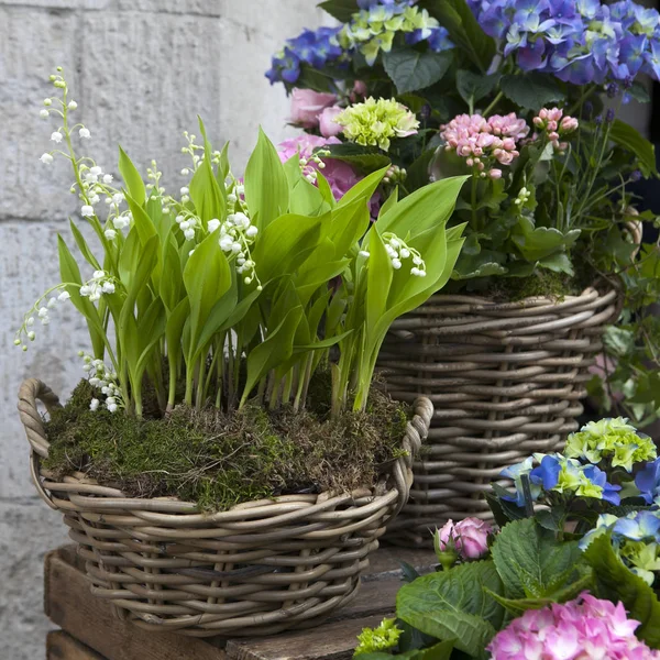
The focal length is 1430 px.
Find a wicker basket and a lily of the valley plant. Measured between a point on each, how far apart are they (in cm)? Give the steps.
Wicker basket: pixel (223, 545), depth ≈ 105.4 cm
Lily of the valley plant: pixel (237, 274), depth ≈ 110.1 cm
Offset across the image ≈ 20.2 cm
Depth offset = 110.1 - 105.4 = 4.7 cm
Total distance = √(offset across the image² + depth offset²) = √(20.2² + 4.7²) = 20.7 cm
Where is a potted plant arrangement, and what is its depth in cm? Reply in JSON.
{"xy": [230, 381], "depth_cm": 114.9}
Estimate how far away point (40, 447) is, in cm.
113.7
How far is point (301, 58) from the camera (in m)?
1.422
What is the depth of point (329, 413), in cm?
116.6
